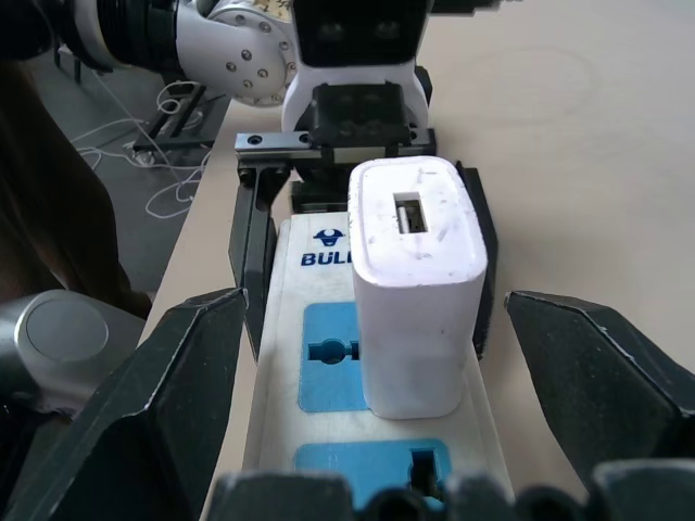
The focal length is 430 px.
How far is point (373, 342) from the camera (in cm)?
8.5
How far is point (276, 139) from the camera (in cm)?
15.9
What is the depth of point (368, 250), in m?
0.083
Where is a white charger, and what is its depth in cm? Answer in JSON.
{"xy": [418, 286], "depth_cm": 7.7}
